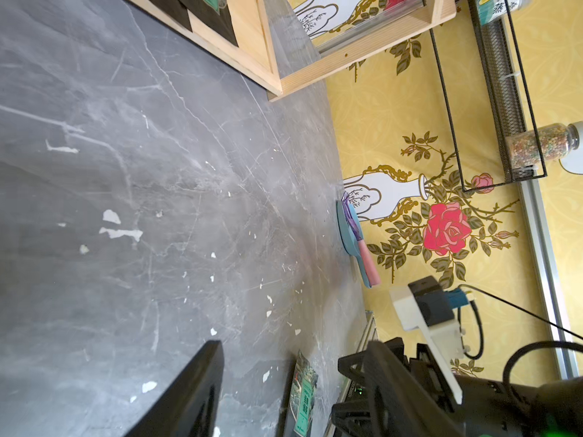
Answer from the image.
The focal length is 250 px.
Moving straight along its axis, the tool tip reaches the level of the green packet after 0.08 m.
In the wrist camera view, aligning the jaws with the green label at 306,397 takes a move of 0.02 m to the right and 0.22 m down.
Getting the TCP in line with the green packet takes 0.01 m to the right and 0.22 m down.
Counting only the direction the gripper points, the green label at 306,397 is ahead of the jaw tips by 0.10 m.
